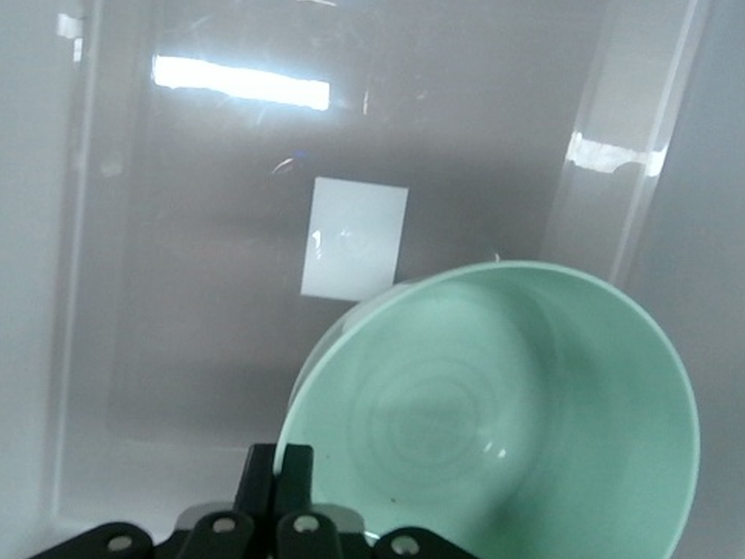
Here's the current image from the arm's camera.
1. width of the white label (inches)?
1.4in
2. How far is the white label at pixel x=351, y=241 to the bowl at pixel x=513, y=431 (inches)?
3.7in
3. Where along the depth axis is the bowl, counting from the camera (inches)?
8.8in
